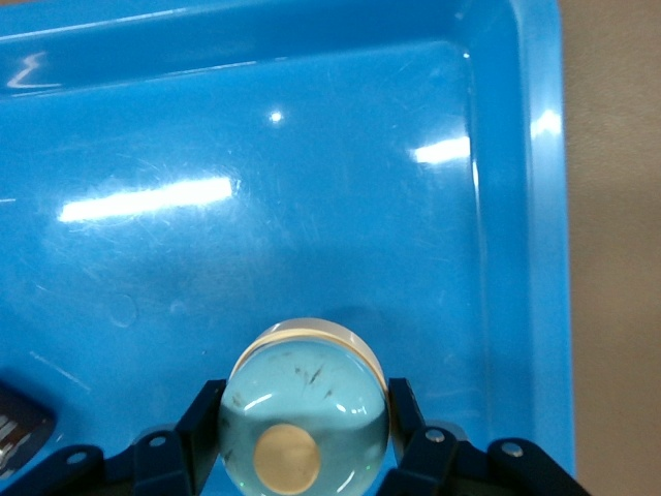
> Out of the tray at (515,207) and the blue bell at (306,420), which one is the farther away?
The tray.
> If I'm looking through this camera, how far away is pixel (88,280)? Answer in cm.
About 19.8 centimeters.
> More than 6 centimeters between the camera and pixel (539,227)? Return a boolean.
True
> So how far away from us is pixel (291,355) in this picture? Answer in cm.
About 12.6 centimeters.
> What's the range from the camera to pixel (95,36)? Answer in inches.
About 6.3 inches.
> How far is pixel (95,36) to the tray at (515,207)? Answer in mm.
About 178 millimeters.
